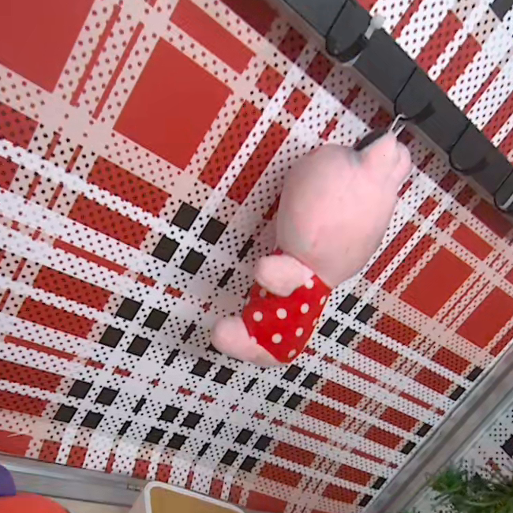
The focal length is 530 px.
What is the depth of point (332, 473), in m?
0.747
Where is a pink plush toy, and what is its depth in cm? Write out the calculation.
Pixel: (344, 185)
Endpoints: (277, 228), (361, 268)
Size in the image = √((361 - 277)² + (268 - 228)²) = 93 px
Actual size ≈ 7.4 cm
Distance from the camera = focal length × actual size / size in the image = 530 × 7.4 / 93 = 42.2 cm
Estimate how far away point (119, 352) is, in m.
0.533
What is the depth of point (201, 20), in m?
0.377
